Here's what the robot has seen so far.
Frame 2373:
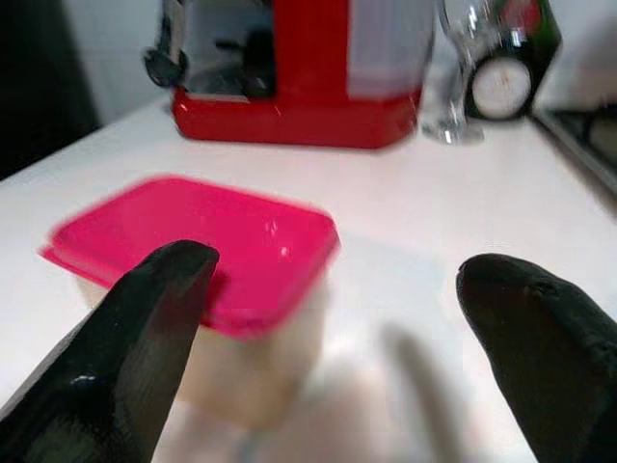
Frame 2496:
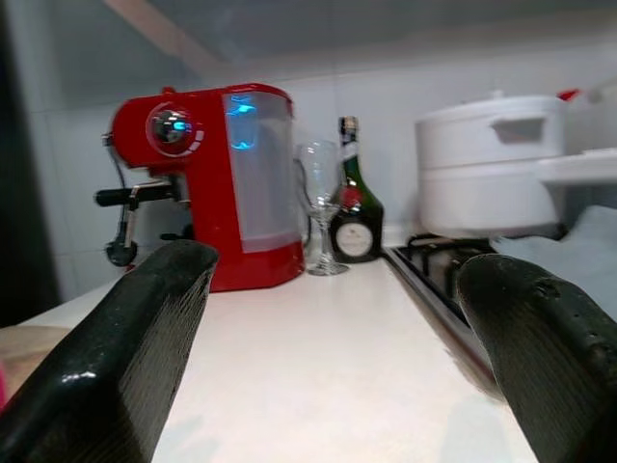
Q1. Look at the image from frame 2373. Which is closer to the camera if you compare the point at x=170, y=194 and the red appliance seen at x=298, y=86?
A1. The point at x=170, y=194

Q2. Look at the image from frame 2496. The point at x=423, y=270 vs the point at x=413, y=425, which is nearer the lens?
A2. The point at x=413, y=425

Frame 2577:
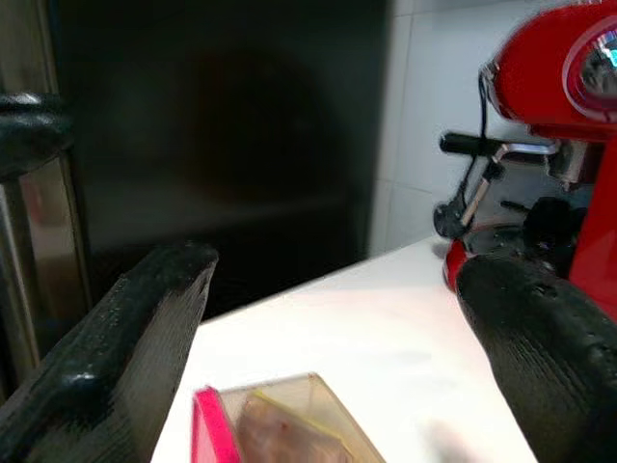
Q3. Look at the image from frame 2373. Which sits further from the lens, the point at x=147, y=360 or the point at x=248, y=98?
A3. The point at x=248, y=98

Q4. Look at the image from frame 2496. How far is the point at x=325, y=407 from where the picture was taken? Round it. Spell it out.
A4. Twenty-five centimetres

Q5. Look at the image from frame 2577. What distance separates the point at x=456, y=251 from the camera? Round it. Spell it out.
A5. Forty-five centimetres

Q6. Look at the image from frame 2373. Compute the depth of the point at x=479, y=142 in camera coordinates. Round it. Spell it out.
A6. Forty-two centimetres

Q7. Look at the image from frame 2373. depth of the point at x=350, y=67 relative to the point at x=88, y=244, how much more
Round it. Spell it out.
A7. Twenty-one centimetres

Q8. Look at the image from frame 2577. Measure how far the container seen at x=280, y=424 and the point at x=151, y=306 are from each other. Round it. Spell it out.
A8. Fourteen centimetres

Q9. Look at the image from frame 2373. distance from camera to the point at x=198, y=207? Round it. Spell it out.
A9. Sixteen centimetres

